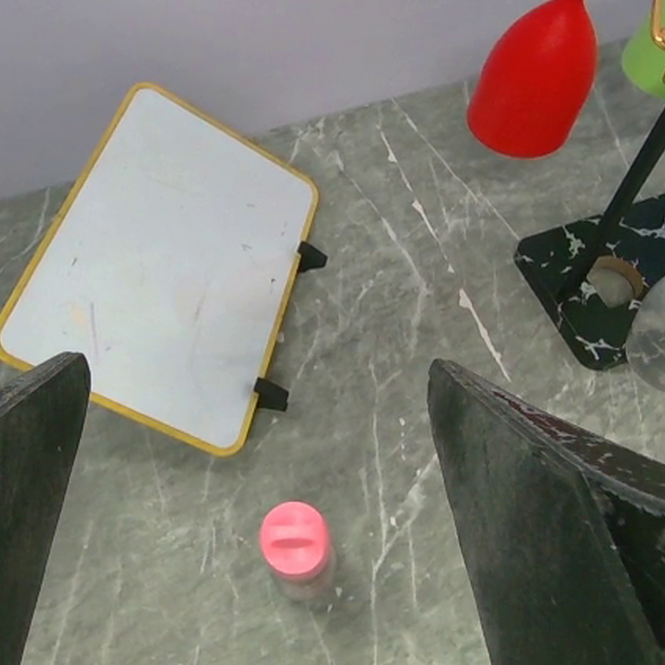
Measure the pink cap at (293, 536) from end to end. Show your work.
Physical size ≈ 4.4 cm
Opposite edges: (288, 502), (301, 579)
Size in the image = √((301 - 288)² + (579 - 502)²) = 78 px
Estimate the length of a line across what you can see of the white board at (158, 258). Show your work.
Physical size ≈ 20.7 cm
Opposite edges: (60, 214), (280, 314)
Size in the image = √((280 - 60)² + (314 - 214)²) = 242 px
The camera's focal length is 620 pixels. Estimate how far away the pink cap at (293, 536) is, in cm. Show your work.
Distance = focal length × physical size / size in the image = 620 × 4.4 / 78 = 35.0 cm
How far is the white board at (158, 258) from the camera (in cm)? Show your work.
Distance = focal length × physical size / size in the image = 620 × 20.7 / 242 = 53.0 cm
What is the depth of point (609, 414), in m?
0.505
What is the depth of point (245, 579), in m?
0.468
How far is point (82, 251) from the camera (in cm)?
49.1
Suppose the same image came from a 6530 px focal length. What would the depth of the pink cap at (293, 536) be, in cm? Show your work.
Distance = focal length × physical size / size in the image = 6530 × 4.4 / 78 = 368.4 cm
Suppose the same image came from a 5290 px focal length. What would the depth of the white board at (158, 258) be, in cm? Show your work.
Distance = focal length × physical size / size in the image = 5290 × 20.7 / 242 = 452.5 cm
